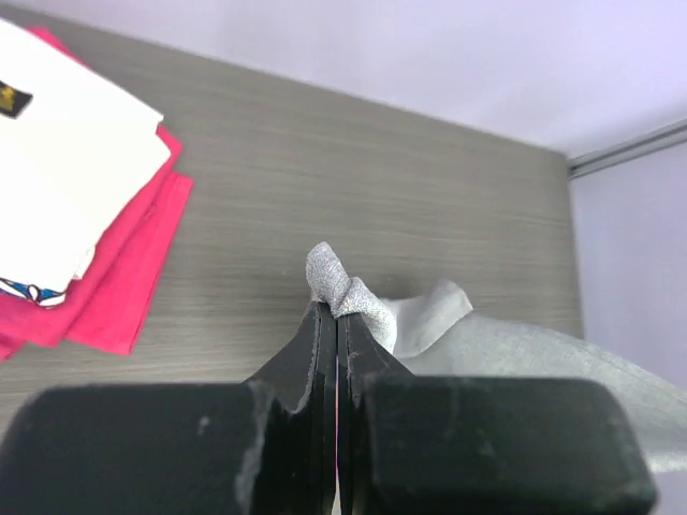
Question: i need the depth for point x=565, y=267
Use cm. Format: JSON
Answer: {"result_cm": 76.1}

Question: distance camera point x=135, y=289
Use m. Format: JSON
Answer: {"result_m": 0.436}

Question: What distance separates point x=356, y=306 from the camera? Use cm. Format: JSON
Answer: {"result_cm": 13.8}

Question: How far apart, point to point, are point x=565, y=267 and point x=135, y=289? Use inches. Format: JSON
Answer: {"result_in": 27.5}

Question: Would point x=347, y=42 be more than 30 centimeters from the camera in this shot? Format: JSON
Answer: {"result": true}

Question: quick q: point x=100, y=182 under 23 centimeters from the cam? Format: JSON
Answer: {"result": false}

